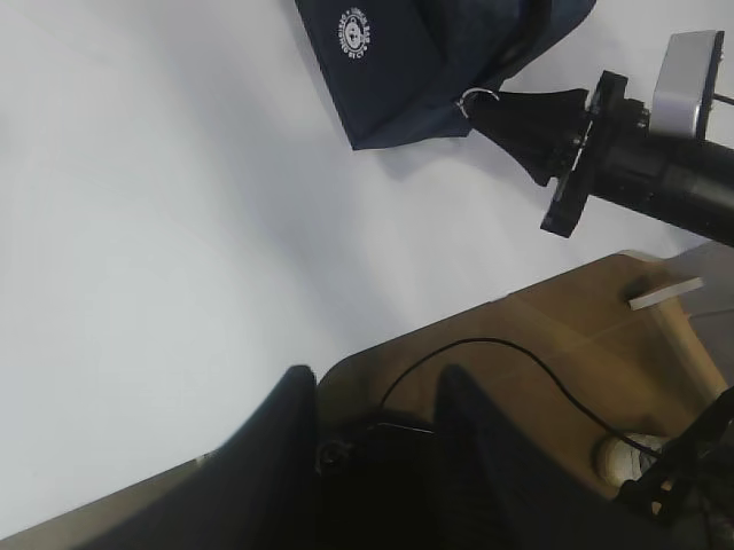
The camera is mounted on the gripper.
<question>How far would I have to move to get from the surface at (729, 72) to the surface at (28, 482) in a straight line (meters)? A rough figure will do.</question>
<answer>0.83 meters</answer>
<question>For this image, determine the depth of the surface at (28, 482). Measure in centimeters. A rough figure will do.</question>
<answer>37 centimeters</answer>
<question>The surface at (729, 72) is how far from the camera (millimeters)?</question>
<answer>692 millimeters</answer>
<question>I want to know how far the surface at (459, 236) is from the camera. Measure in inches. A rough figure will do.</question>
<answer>20 inches</answer>
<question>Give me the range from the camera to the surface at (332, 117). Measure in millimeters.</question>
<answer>499 millimeters</answer>
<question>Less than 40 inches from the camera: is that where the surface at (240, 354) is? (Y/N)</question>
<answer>Y</answer>
